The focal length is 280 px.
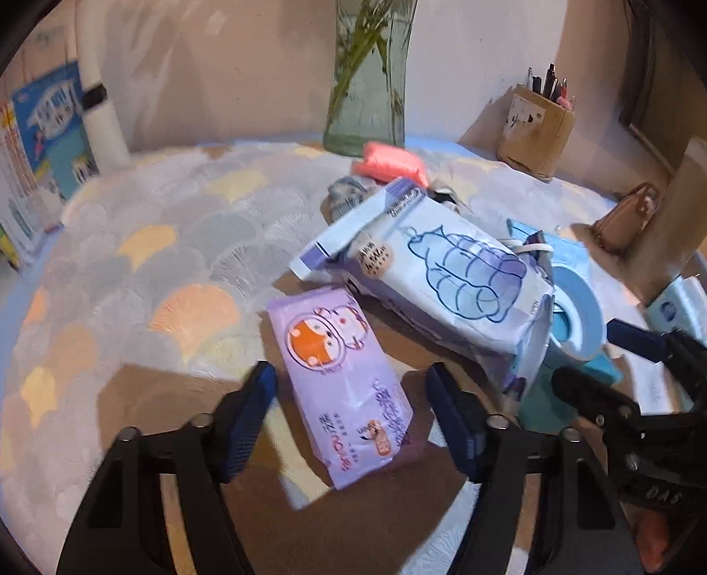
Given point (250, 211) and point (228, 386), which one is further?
point (250, 211)

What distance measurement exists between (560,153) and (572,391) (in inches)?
13.22

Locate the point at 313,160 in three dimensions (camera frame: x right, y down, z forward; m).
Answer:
(-0.039, -0.124, 0.247)

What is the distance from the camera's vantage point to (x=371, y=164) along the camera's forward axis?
20.6 centimetres

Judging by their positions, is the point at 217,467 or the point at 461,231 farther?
the point at 461,231

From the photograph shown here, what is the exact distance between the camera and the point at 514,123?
274 millimetres

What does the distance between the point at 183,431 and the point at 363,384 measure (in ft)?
0.22

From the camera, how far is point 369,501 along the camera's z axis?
3.41 inches

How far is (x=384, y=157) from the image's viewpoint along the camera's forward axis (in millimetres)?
207

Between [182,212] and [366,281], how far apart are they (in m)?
0.17

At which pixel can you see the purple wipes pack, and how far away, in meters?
[340,381], 0.101 meters

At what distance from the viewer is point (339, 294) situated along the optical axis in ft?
0.41

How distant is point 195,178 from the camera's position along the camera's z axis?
218mm

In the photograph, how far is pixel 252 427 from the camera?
0.08 m

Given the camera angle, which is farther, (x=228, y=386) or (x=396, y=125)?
(x=396, y=125)

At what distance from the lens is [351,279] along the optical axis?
0.13 meters

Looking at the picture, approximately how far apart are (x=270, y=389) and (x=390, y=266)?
0.234 ft

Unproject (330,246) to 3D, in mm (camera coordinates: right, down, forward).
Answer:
(-11, -19, 127)
